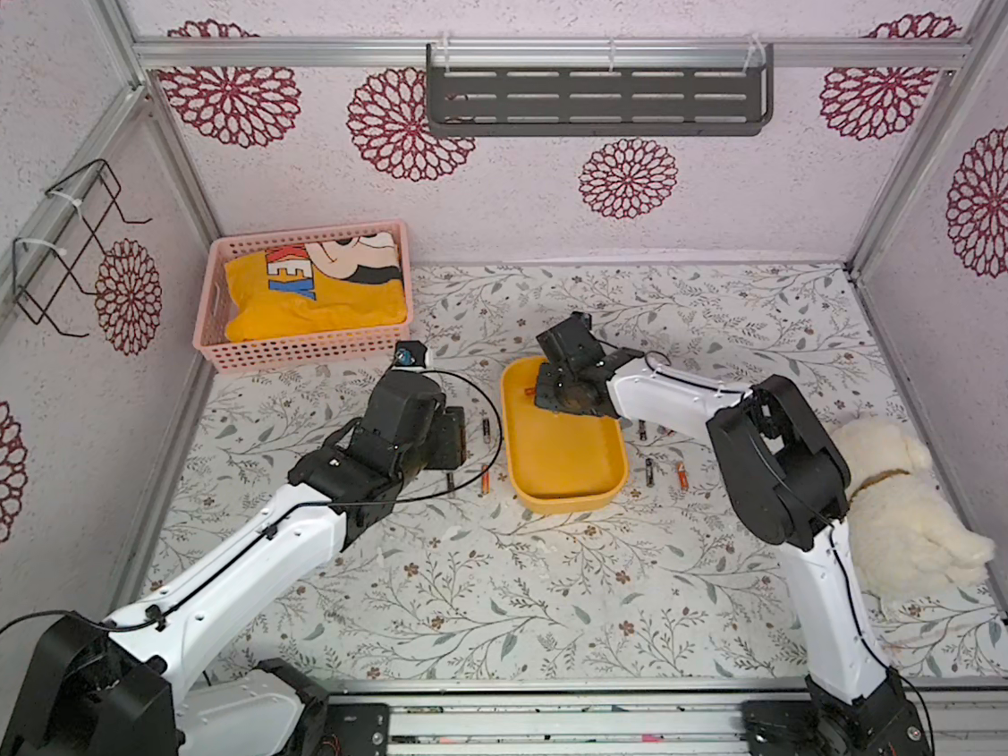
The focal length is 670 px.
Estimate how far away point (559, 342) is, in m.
0.850
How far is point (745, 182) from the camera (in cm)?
116.4
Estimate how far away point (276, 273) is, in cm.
109.6
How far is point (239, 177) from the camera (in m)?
1.131
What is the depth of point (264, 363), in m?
1.078
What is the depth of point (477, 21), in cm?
93.3
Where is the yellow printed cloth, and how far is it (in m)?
(352, 277), 1.132 m
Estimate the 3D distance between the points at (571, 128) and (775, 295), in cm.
51.4
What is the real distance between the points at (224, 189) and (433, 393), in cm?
72.5
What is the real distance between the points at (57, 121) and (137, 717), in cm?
73.4
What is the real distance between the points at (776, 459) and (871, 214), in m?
0.803
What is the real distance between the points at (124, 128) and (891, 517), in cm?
112.8
